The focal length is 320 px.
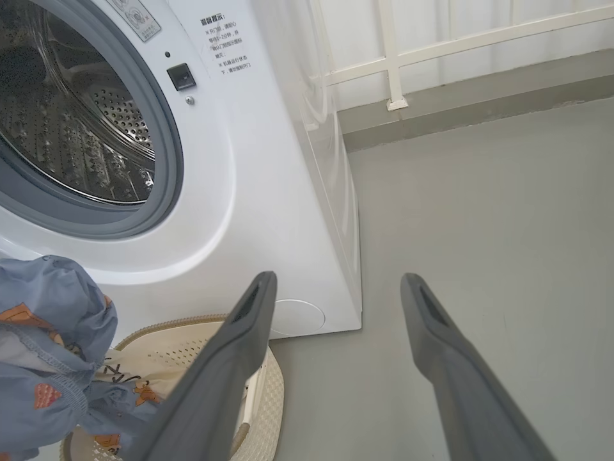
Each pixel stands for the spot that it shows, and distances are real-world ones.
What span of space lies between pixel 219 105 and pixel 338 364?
16.37 inches

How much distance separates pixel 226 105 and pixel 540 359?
0.514m

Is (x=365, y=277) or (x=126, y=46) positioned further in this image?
(x=365, y=277)

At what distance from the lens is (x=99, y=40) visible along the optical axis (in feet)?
0.942

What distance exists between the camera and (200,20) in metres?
0.259

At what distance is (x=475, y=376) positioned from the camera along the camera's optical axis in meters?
0.063

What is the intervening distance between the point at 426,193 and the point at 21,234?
30.87 inches

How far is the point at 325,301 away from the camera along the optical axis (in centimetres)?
47.9

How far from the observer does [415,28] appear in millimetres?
933

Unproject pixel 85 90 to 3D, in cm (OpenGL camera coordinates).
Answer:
(-42.2, 26.7, -61.4)

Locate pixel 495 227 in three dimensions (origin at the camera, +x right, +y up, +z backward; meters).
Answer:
(0.388, 0.005, -0.622)

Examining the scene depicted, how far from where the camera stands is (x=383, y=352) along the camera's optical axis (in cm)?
50.0

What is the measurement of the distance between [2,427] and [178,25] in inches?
12.90

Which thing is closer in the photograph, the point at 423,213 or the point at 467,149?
the point at 423,213

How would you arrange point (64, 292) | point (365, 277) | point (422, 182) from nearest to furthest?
1. point (64, 292)
2. point (365, 277)
3. point (422, 182)

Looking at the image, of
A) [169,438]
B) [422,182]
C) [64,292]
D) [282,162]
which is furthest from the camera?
[422,182]

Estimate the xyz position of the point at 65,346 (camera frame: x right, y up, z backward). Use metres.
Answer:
(-0.199, -0.096, -0.267)

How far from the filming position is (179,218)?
426 mm

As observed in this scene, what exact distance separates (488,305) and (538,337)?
8.3cm

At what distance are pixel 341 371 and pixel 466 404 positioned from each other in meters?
0.482

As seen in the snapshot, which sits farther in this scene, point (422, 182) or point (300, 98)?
point (422, 182)

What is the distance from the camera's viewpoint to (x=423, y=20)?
917mm

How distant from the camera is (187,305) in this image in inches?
20.34
